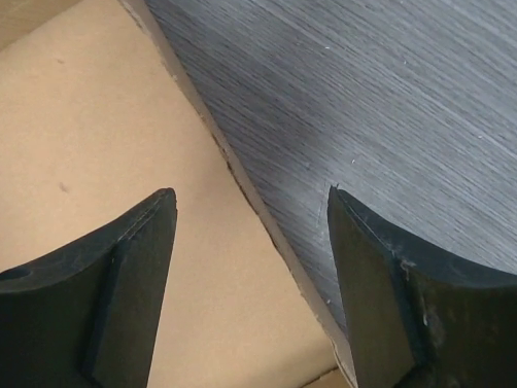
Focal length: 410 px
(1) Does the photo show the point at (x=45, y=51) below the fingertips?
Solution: no
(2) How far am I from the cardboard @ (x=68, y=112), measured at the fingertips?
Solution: 0.124 m
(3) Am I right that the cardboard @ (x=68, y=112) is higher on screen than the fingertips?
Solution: yes
